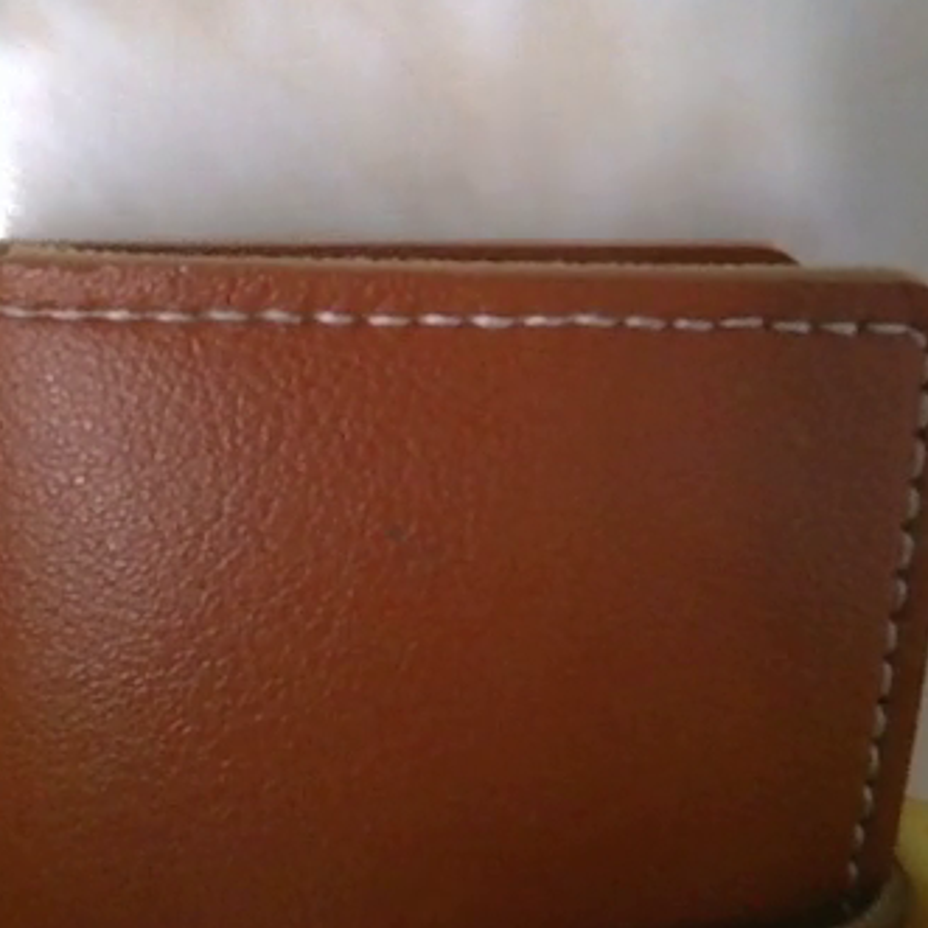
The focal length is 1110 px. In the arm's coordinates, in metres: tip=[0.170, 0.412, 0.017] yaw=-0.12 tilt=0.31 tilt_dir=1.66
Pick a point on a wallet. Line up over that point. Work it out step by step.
Wallet: pixel (396, 643)
Where the gripper would land: (369, 846)
Error right in the image: about 0.003 m
Error up in the image: about 0.027 m
Image right, in the arm's axes = (cos(yaw), sin(yaw)) = (cos(-0.12), sin(-0.12)) = (0.993, -0.120)
Image up, in the arm's axes = (-sin(yaw), cos(yaw)) = (0.120, 0.993)
Move = error right * image right + error up * image up = 0.003 * (0.993, -0.120) + 0.027 * (0.120, 0.993) = (0.006, 0.026) m
New position = tip + move = (0.170, 0.412) + (0.006, 0.026) = (0.176, 0.438) m
Length of the move = sqrt(0.006^2 + 0.026^2) = 0.027 m
Lined up before the move (within 0.02 m)? 0.027 >= 0.02, so no
